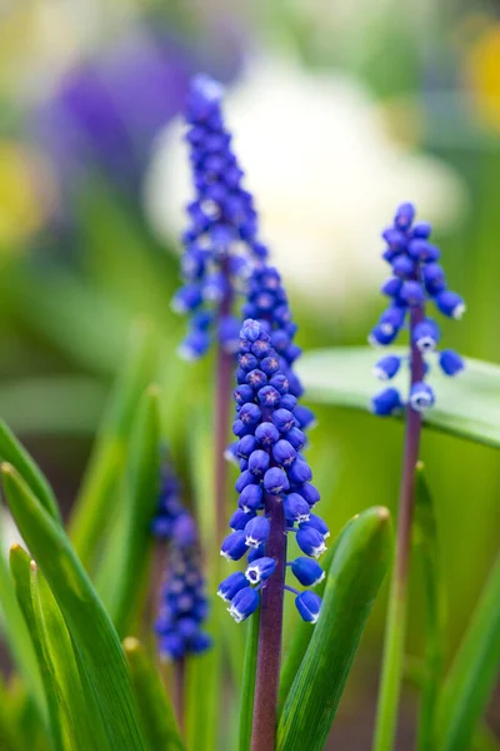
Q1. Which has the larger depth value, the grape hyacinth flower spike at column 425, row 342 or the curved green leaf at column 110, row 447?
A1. The curved green leaf.

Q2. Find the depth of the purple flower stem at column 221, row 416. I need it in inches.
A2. 10.7 in.

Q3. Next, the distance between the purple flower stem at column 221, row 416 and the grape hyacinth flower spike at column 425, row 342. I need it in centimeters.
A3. 5.3 cm.

